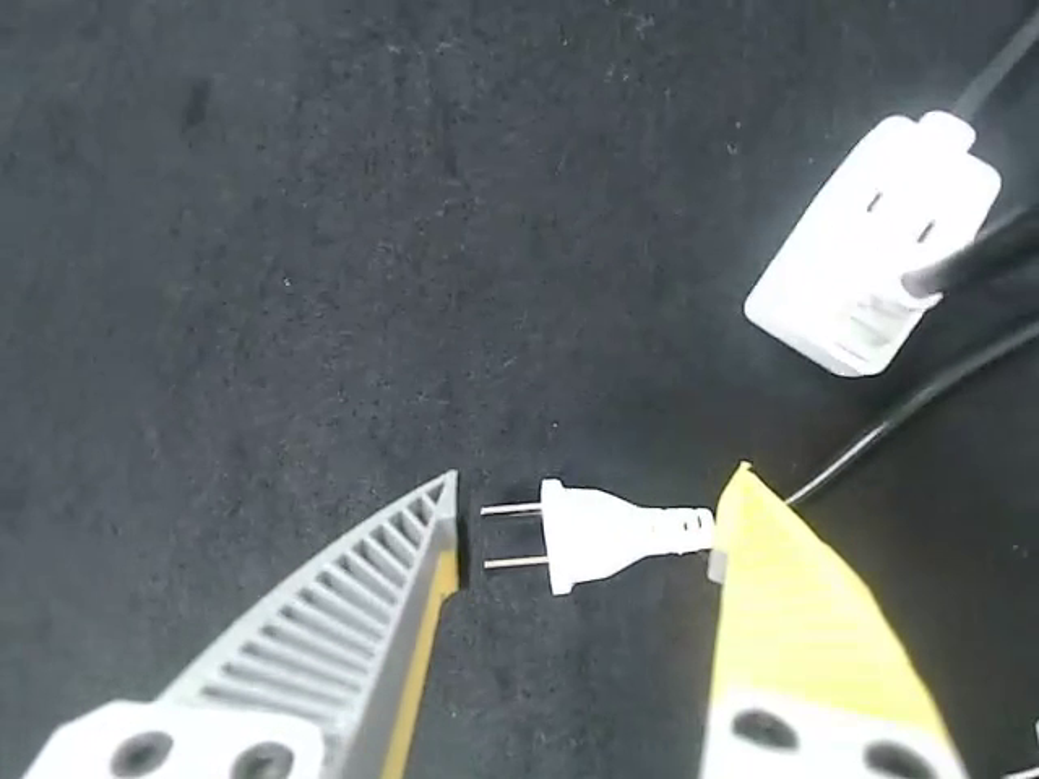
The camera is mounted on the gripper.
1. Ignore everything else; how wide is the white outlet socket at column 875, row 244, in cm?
2.7
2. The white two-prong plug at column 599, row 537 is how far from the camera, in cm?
16.2
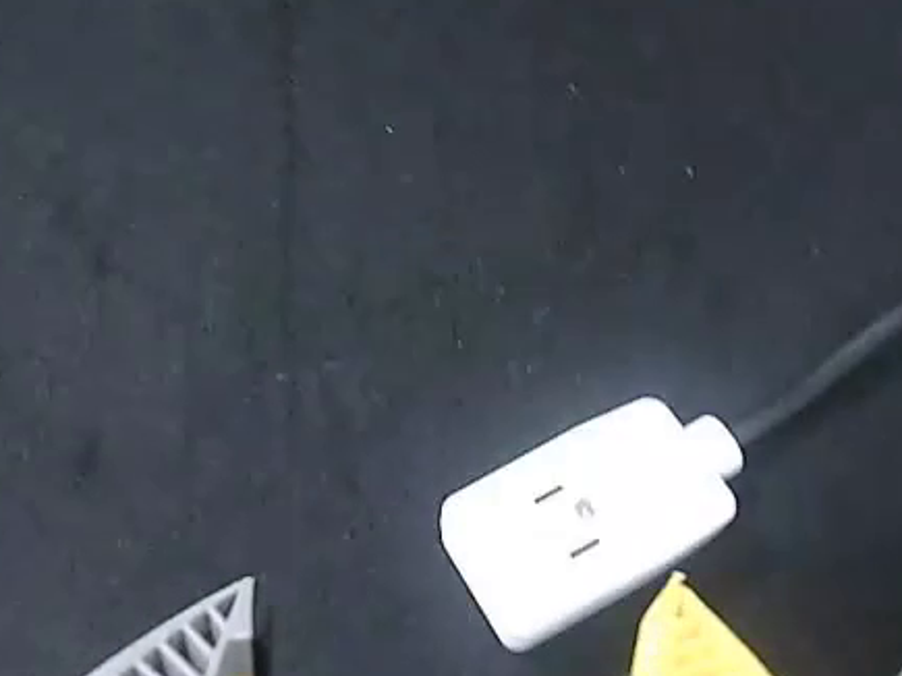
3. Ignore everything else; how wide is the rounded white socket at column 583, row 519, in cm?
3.2
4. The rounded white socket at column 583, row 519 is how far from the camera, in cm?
17.9
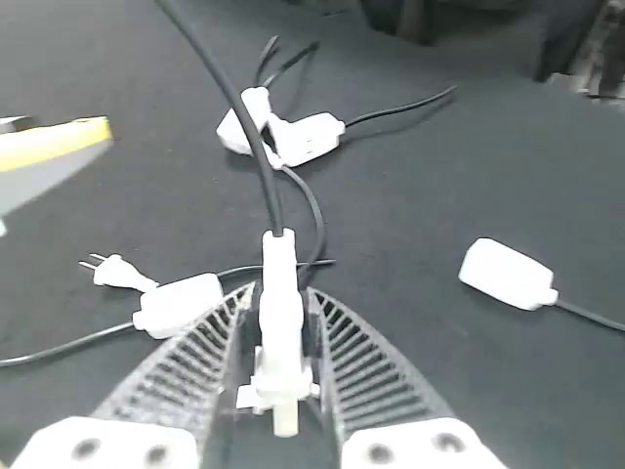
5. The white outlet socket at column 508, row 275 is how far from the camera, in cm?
28.7
